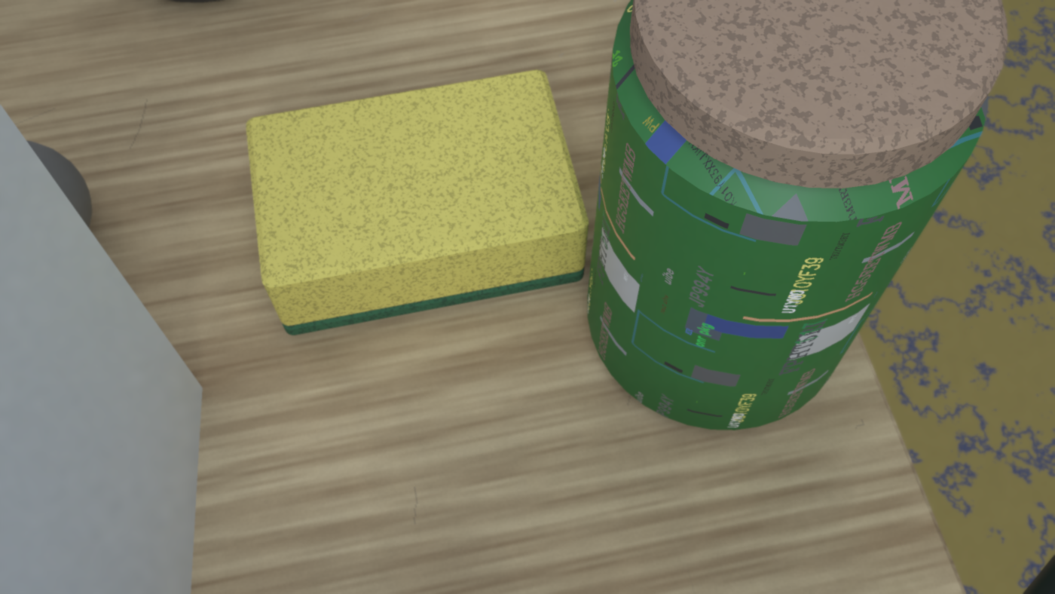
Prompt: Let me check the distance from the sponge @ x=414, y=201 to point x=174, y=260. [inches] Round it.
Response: 4 inches

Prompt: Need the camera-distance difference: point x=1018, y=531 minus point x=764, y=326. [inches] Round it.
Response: 32 inches

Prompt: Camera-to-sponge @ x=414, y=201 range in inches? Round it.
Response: 12 inches

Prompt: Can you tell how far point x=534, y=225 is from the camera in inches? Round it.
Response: 12 inches

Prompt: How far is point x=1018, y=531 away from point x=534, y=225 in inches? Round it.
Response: 37 inches

